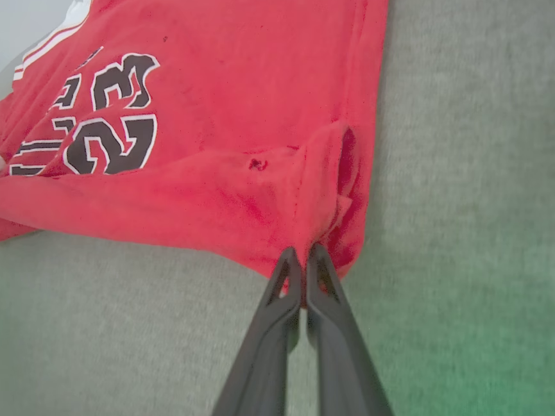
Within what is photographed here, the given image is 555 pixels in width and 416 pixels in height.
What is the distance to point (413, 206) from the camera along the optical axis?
0.126 metres

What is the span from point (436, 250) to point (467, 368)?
41 mm

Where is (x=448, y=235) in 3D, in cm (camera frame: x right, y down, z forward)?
(6.5, 1.1, 11.7)

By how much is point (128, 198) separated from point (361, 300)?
14.2 centimetres

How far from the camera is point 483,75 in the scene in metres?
0.127

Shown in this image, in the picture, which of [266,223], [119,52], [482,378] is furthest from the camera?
[119,52]

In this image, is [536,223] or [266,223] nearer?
[536,223]

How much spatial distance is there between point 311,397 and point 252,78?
160mm

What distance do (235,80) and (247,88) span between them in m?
0.011

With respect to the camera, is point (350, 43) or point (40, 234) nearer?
point (350, 43)

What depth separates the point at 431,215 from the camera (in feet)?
0.399

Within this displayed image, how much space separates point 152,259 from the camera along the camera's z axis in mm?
189

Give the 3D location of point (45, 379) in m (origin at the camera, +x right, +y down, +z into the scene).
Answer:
(-0.158, 0.118, 0.221)

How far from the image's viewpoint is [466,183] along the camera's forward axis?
0.118m

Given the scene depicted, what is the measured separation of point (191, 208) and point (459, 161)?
0.127 m

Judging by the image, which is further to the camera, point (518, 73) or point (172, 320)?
point (172, 320)

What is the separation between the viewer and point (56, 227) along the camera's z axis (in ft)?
0.702

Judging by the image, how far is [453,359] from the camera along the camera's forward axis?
107 millimetres

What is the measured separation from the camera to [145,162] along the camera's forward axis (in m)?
0.198

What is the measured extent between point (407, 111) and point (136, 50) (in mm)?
199

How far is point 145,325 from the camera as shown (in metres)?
0.181

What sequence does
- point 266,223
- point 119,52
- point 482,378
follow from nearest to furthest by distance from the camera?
point 482,378
point 266,223
point 119,52

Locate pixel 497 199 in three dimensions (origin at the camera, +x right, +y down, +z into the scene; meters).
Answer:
(0.082, -0.003, 0.112)
